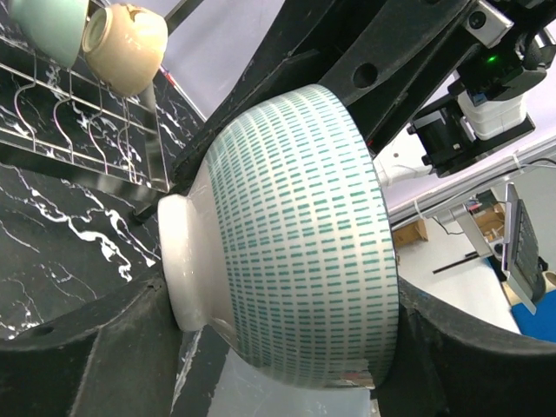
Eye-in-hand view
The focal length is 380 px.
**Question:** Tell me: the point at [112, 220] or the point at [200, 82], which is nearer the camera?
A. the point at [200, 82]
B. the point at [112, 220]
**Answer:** B. the point at [112, 220]

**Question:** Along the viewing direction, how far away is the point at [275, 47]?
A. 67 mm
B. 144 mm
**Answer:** B. 144 mm

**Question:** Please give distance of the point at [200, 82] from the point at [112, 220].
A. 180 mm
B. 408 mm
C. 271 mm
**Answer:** B. 408 mm

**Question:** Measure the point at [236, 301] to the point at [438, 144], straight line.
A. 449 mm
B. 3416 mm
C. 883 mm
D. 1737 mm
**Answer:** A. 449 mm

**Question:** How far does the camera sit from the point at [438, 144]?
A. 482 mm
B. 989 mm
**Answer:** A. 482 mm

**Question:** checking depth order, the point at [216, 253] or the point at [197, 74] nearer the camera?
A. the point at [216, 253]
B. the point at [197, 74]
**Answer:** A. the point at [216, 253]

